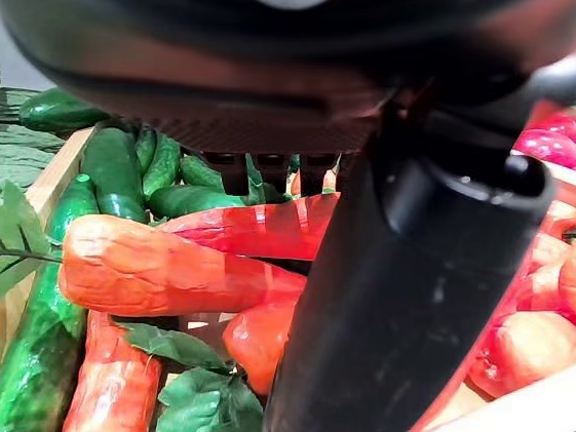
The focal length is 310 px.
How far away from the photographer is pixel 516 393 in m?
0.090

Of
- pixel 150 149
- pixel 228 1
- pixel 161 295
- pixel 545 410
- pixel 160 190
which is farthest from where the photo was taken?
pixel 150 149

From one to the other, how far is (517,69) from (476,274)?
0.100ft

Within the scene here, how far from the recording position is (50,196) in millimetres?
216

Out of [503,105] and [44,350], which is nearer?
[503,105]

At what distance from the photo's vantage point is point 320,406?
0.065 m

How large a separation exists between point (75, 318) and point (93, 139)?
0.218 meters

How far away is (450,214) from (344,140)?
0.033m

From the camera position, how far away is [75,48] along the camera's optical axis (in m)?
0.048

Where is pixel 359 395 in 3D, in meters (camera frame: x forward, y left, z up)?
(0.060, -0.014, -0.036)

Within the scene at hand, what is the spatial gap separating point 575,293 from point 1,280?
0.798 feet

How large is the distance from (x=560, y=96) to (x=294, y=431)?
0.279 ft

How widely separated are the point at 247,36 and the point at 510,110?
41mm

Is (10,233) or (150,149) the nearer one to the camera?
(10,233)

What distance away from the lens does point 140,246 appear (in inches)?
4.67

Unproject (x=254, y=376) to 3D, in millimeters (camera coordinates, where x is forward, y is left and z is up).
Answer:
(110, 12, -58)

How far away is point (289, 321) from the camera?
4.60 inches

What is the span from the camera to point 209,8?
0.136 ft

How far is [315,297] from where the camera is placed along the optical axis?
63 mm

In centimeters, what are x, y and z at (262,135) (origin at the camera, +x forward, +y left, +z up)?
(7.1, 0.6, 1.8)

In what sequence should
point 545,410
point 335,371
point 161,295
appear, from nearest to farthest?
point 335,371 < point 545,410 < point 161,295

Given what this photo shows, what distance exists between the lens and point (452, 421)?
0.084m

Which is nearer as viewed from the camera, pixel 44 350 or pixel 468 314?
pixel 468 314
